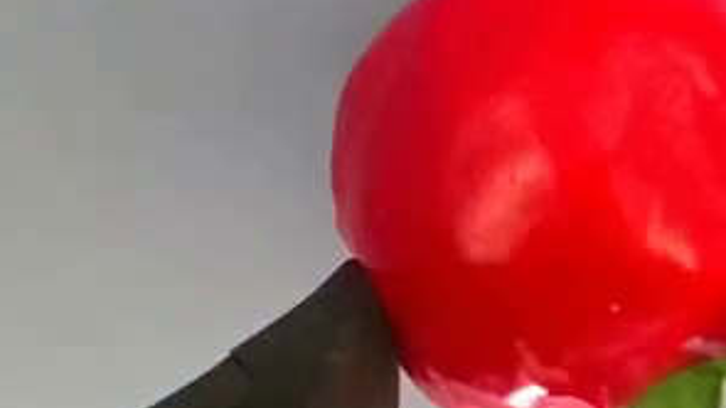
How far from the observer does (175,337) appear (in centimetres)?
15.8

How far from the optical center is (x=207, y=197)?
0.474 feet

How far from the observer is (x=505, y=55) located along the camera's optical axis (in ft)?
0.273

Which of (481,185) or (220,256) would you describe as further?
(220,256)

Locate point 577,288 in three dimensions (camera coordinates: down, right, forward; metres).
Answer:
(0.009, 0.022, 0.080)

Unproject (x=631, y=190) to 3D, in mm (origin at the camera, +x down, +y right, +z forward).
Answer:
(-1, 27, 78)

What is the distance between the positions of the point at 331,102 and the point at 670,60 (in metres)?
0.069

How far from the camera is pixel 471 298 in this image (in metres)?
0.085

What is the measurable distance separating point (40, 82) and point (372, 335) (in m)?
0.075

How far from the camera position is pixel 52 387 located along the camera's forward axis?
0.160 meters

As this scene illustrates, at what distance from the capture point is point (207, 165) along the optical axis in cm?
14.2

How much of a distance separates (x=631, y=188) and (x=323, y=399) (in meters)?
0.036

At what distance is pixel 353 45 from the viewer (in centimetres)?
13.3

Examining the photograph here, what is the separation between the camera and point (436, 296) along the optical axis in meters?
0.088

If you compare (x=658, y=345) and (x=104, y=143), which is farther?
(x=104, y=143)

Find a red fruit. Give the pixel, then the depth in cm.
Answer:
[582, 178], 7.9 cm

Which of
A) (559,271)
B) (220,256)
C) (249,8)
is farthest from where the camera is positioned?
(220,256)
